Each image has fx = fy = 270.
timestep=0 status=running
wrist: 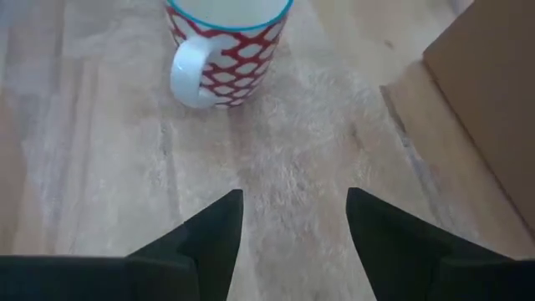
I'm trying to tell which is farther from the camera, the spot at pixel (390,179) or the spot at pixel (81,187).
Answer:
The spot at pixel (390,179).
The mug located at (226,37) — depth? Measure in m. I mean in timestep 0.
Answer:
0.162 m.
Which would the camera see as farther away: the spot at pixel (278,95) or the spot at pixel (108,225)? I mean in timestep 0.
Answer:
The spot at pixel (278,95).
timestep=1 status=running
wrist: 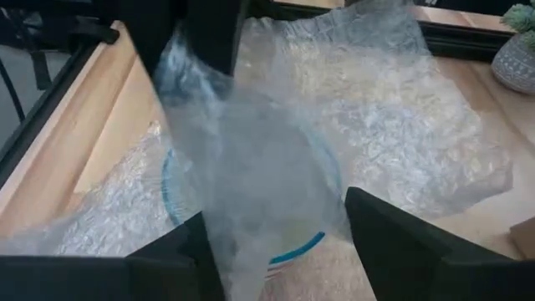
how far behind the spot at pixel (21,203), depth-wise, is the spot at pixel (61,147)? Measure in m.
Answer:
0.034 m.
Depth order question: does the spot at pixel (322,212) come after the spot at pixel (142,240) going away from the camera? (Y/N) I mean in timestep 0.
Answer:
Y.
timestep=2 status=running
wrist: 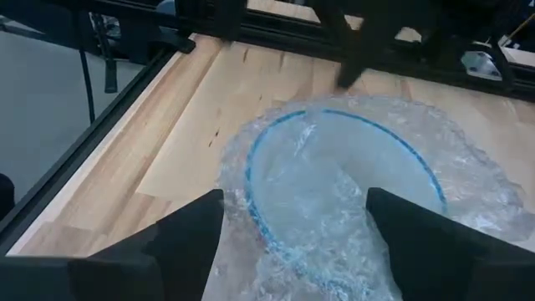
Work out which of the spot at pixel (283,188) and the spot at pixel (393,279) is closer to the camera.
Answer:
The spot at pixel (393,279).
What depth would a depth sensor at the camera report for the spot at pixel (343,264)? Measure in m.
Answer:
0.094 m.
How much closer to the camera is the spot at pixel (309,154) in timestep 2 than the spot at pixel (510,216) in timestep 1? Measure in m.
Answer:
0.137 m.
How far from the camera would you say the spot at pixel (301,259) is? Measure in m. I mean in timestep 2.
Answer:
0.095 m.
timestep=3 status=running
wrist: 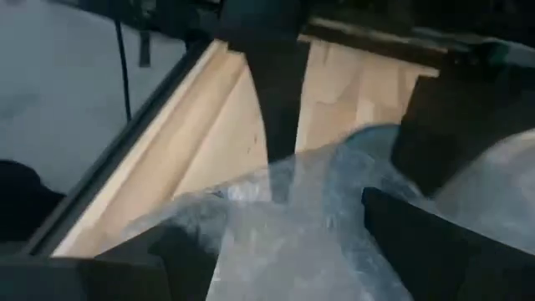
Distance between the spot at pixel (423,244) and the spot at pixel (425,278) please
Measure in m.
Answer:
0.009 m.
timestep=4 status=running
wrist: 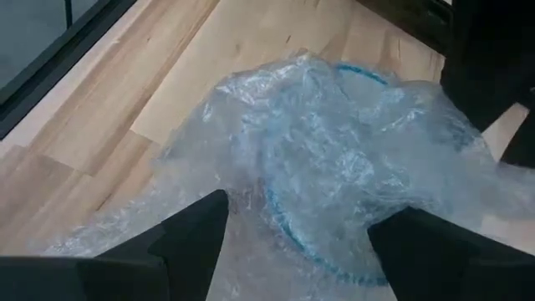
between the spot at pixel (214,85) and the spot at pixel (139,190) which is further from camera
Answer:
The spot at pixel (214,85).
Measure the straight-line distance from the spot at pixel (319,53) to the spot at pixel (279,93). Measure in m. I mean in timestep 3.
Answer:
0.264 m.
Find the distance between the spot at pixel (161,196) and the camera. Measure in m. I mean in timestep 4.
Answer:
0.171 m.
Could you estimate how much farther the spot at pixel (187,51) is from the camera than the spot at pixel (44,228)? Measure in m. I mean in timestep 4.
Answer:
0.072 m.
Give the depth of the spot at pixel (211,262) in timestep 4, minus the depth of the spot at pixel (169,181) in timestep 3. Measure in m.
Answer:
-0.129 m.
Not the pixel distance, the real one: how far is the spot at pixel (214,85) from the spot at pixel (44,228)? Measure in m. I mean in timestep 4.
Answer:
0.141 m.
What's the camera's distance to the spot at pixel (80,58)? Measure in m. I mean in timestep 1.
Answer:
0.323 m.
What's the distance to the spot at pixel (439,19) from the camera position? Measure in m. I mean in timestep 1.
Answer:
0.514 m.
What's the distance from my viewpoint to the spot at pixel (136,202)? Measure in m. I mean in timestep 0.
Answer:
0.210 m.
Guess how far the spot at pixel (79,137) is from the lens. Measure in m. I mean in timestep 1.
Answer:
0.254 m.
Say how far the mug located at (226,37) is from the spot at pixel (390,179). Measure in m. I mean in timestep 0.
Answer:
0.196 m.
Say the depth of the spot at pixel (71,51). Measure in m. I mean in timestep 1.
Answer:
0.338 m.
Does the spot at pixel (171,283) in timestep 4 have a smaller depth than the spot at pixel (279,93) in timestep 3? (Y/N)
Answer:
Y.
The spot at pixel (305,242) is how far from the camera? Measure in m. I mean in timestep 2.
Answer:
0.100 m.
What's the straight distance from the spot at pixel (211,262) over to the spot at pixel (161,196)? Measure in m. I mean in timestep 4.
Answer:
0.099 m.
